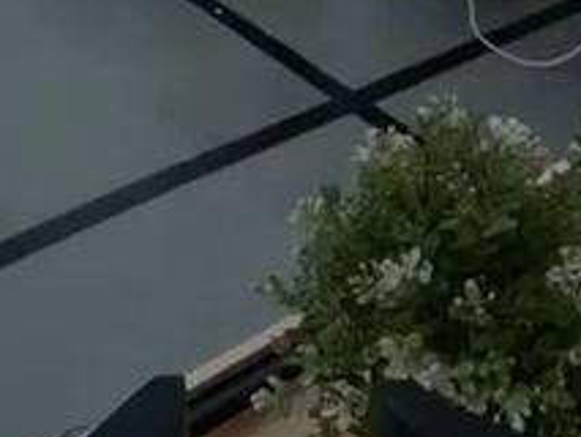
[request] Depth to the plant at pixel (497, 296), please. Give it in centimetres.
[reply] It's roughly 35.1 centimetres from the lens.
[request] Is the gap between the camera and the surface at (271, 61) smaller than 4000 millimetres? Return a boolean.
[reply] true
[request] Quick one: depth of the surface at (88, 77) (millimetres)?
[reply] About 2386 millimetres.
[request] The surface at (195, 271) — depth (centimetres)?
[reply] 184.7 centimetres.
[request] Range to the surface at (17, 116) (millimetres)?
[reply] The camera is 2225 millimetres from the surface at (17, 116).
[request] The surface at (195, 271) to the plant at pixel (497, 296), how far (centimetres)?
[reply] Approximately 152.5 centimetres.
